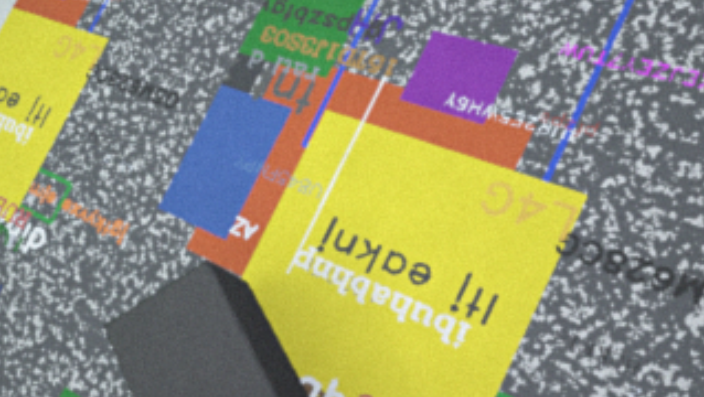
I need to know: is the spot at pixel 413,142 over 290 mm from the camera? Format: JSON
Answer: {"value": false}
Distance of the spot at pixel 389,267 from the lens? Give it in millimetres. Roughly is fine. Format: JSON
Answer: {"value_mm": 190}
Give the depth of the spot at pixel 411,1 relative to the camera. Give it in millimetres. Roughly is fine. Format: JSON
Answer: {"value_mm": 218}
